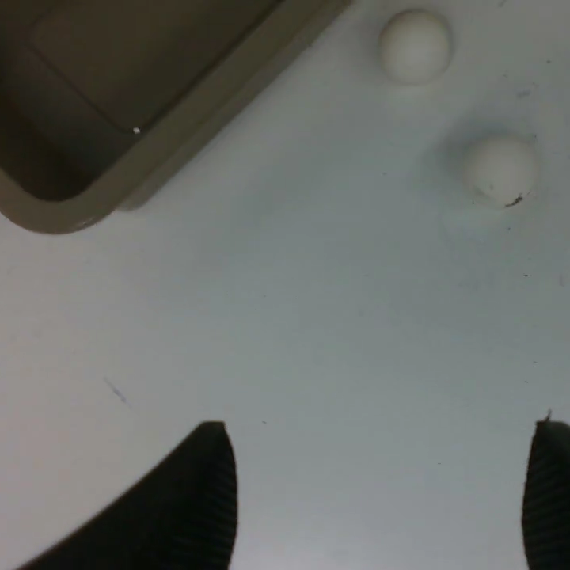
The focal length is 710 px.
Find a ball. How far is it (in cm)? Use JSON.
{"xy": [416, 54], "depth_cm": 39.0}
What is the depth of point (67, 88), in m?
0.423
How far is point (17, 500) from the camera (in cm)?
37.9
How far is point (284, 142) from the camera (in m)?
0.416
